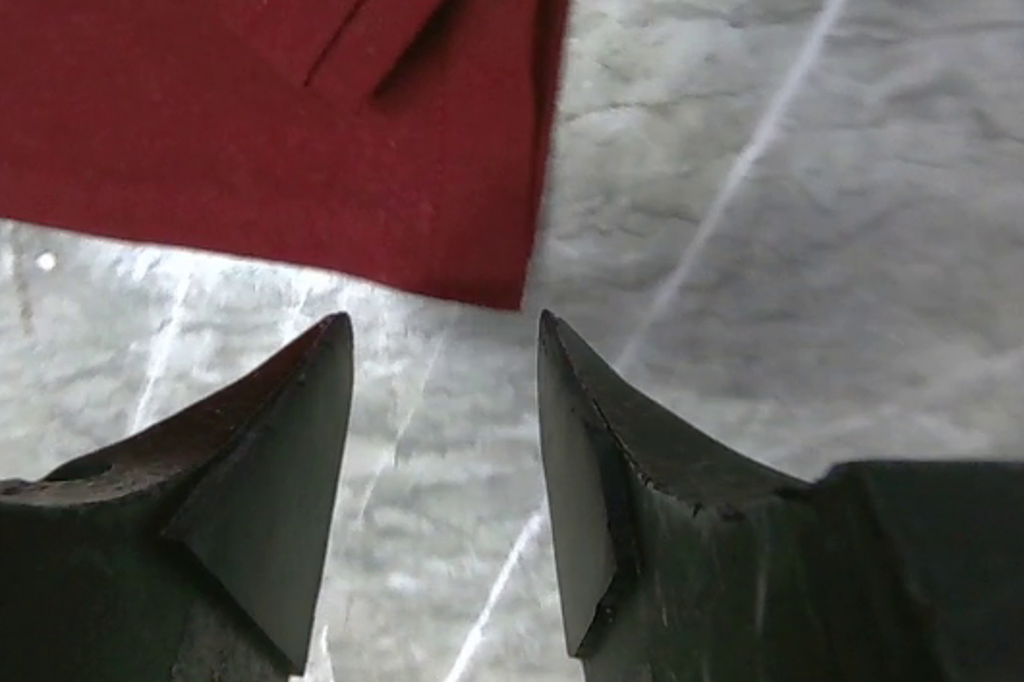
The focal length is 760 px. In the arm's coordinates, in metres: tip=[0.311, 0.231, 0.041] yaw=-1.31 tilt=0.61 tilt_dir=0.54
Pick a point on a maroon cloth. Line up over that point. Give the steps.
Maroon cloth: pixel (250, 18)
Going straight down, the gripper lands at: (468, 292)
Offset right in the picture ≈ -0.036 m
Offset up in the picture ≈ 0.060 m
Picture right, in the arm's axes = (cos(yaw), sin(yaw)) = (cos(-1.31), sin(-1.31)) = (0.258, -0.966)
Picture up, in the arm's axes = (-sin(yaw), cos(yaw)) = (0.966, 0.258)
Move = offset right × picture right + offset up × picture up = -0.036 × (0.258, -0.966) + 0.060 × (0.966, 0.258) = (0.049, 0.050) m
Goal = tip + move = (0.311, 0.231) + (0.049, 0.050) = (0.360, 0.281) m
Distance to move = √(0.049² + 0.050²) = 0.070 m
Already lined up (within 0.02 m)? 0.070 ≥ 0.02, so no
